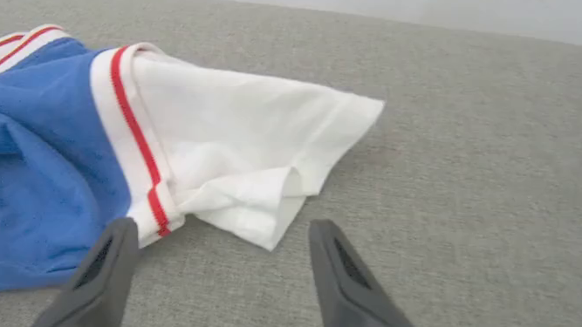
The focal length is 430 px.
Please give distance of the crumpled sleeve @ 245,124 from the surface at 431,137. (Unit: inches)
4.7 inches
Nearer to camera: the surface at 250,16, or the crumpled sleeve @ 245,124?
the crumpled sleeve @ 245,124
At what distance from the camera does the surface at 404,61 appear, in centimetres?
31.4 centimetres
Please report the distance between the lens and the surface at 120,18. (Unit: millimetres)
305 millimetres
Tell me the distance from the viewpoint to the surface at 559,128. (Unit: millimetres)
285 millimetres
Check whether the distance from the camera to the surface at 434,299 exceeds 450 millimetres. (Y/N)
N
